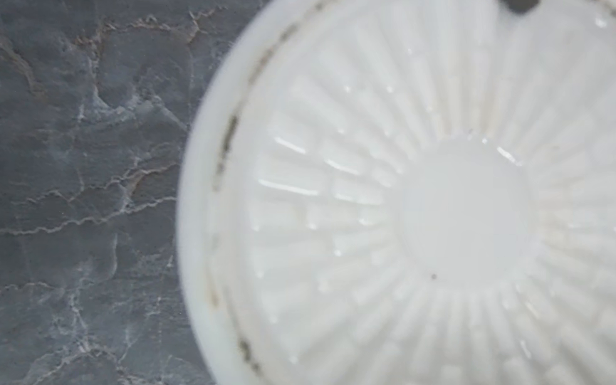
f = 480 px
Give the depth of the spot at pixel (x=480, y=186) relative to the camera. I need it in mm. It's 73 mm away.
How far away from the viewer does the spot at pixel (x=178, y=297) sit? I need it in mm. 177 mm, roughly.
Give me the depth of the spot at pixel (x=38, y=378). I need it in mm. About 187 mm from the camera.
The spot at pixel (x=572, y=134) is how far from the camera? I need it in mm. About 69 mm from the camera.
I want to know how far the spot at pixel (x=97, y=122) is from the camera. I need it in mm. Roughly 192 mm from the viewpoint.
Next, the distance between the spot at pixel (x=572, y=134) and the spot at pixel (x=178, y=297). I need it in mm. I get 141 mm.
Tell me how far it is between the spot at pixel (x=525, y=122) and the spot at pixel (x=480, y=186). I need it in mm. roughly 12 mm
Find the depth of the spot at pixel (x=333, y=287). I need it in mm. Roughly 74 mm.
